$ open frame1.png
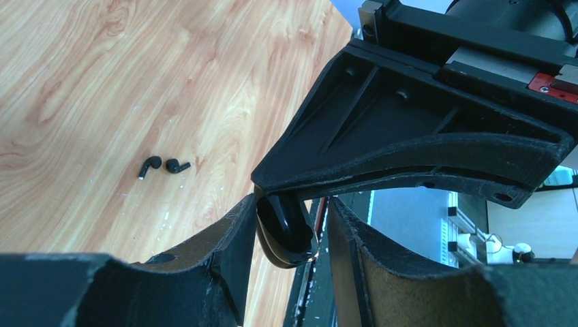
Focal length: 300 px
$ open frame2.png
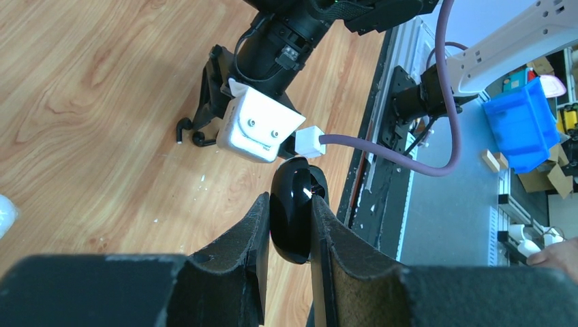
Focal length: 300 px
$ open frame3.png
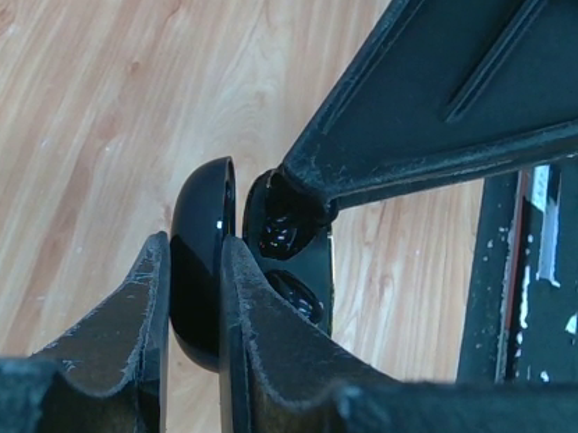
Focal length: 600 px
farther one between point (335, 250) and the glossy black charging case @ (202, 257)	point (335, 250)
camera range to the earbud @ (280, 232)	15.7 cm
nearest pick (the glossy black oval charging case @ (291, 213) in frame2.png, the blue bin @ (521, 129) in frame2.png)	the glossy black oval charging case
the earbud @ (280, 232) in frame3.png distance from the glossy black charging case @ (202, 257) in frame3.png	2.6 cm
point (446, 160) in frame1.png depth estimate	11.7 cm
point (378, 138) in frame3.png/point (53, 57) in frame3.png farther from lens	point (53, 57) in frame3.png
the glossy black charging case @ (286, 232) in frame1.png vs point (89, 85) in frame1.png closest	the glossy black charging case @ (286, 232) in frame1.png
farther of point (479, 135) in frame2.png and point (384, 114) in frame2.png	point (479, 135) in frame2.png
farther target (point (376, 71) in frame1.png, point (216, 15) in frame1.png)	point (216, 15) in frame1.png
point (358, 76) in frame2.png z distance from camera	56.1 cm
